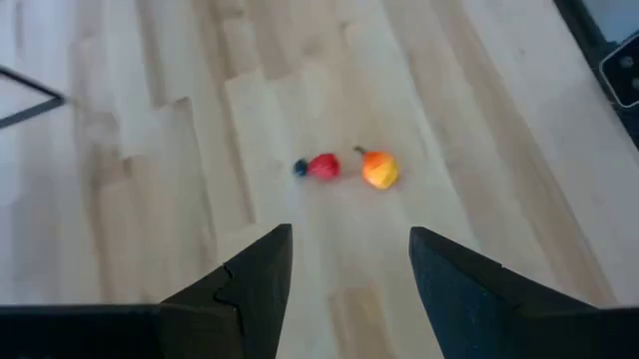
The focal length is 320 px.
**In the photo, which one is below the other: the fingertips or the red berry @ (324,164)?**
the fingertips

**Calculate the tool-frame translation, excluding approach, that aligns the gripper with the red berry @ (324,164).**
left 0.9 centimetres and down 2.3 centimetres

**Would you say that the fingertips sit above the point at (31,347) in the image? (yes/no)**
yes

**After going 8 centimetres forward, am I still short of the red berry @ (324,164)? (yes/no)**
yes

